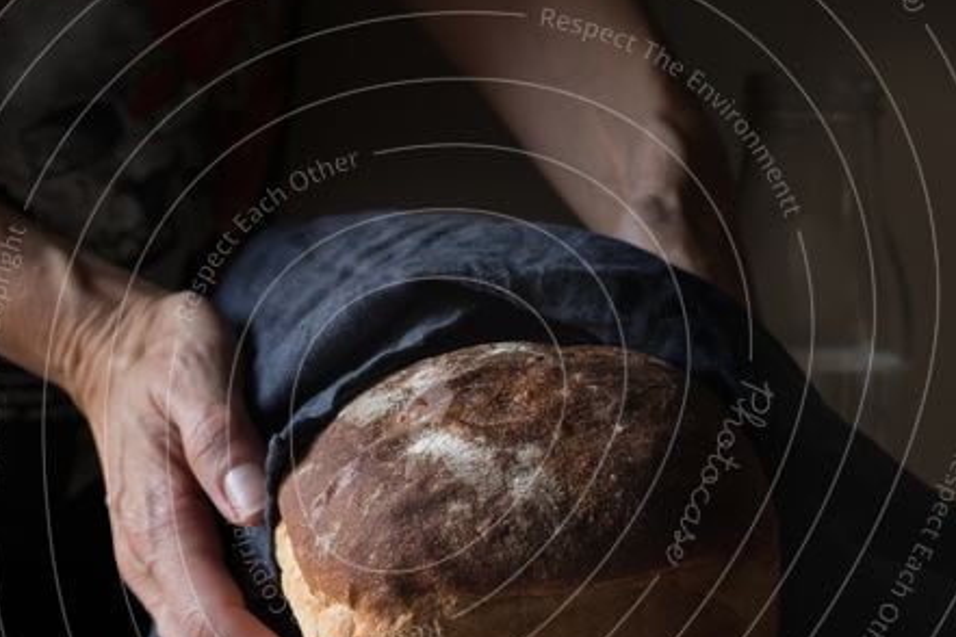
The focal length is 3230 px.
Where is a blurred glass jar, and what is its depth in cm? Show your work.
Pixel: (829, 243)
Opposite edges: (781, 74), (881, 443)
Size in the image = √((881 - 781)² + (443 - 74)²) = 382 px
Actual size ≈ 15.4 cm
Distance = focal length · actual size / size in the image = 3230 · 15.4 / 382 = 130.2 cm
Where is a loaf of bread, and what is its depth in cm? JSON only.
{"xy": [527, 581], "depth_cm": 87.8}
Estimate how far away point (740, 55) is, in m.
1.346
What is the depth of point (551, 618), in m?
0.883
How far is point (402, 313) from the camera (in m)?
0.954
